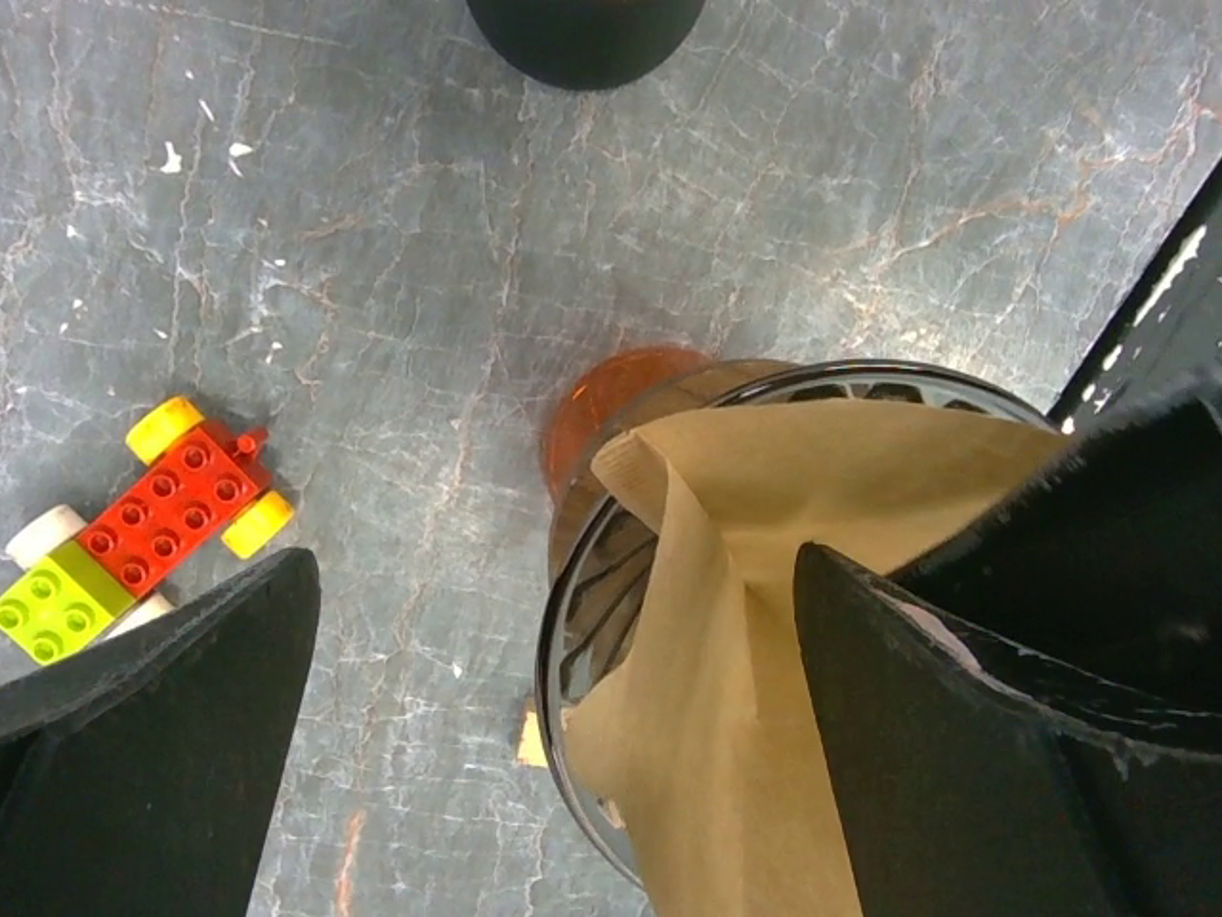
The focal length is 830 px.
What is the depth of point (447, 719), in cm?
35.6
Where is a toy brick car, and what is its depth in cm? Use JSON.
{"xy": [96, 564], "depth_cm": 30.0}
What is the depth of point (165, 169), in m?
0.302
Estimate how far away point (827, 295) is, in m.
0.328
